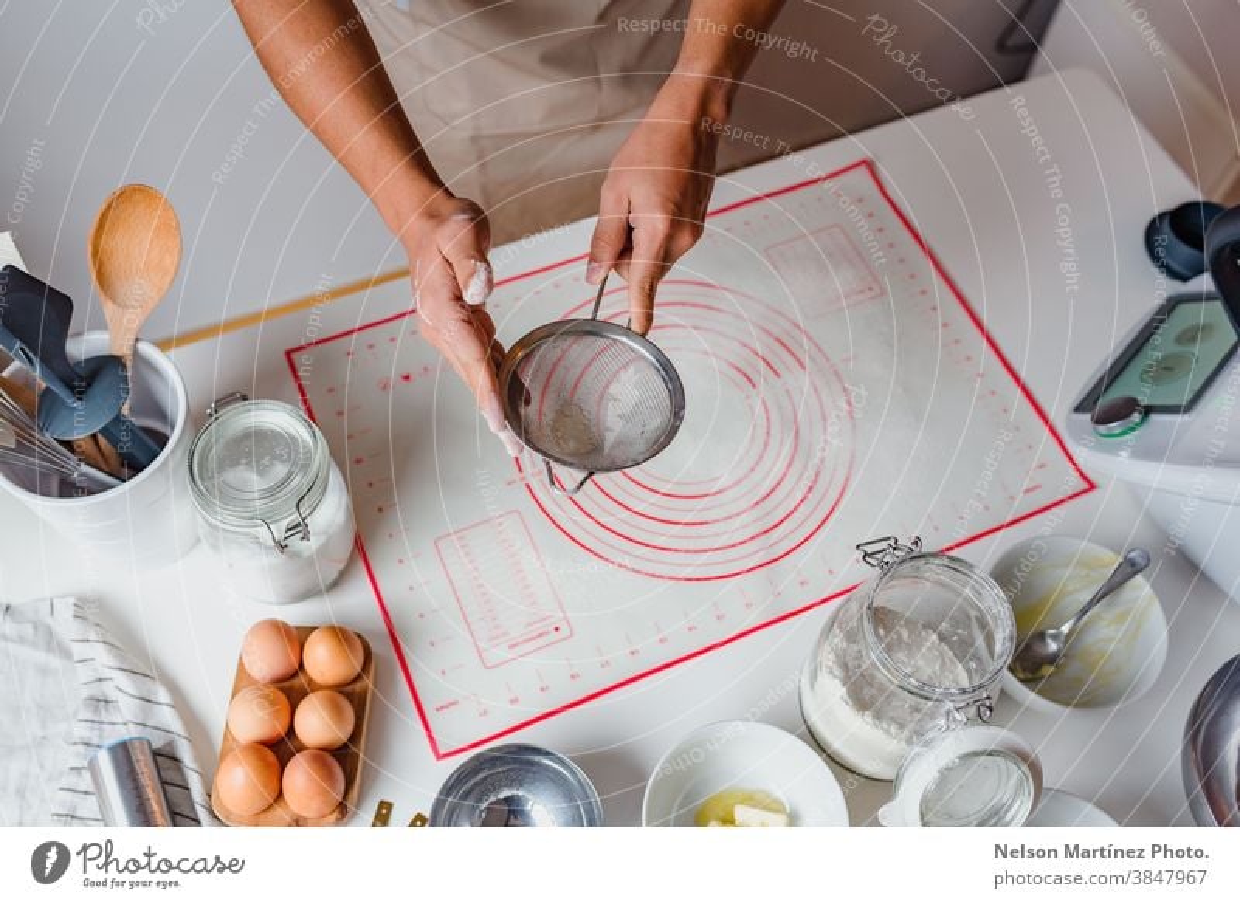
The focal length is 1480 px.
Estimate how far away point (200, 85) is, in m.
1.483
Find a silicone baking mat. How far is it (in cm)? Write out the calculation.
Position in the image: (721, 502)
Edge pixels: (374, 576), (994, 347)
Size in the image = √((994 - 374)² + (576 - 347)²) = 661 px
Actual size ≈ 50.3 cm
Depth = focal length · actual size / size in the image = 1480 · 50.3 / 661 = 112.6 cm
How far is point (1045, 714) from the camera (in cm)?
102.9
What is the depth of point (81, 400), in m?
0.963
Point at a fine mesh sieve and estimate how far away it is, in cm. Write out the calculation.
Position in the image: (591, 395)
Edge pixels: (499, 370), (681, 420)
Size in the image = √((681 - 499)² + (420 - 370)²) = 189 px
Actual size ≈ 13.8 cm
Depth = focal length · actual size / size in the image = 1480 · 13.8 / 189 = 108.1 cm
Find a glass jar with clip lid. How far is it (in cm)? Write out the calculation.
Position in the image: (921, 691)
Edge pixels: (878, 539), (964, 824)
Size in the image = √((964 - 878)² + (824 - 539)²) = 298 px
Actual size ≈ 19.4 cm
Depth = focal length · actual size / size in the image = 1480 · 19.4 / 298 = 96.3 cm
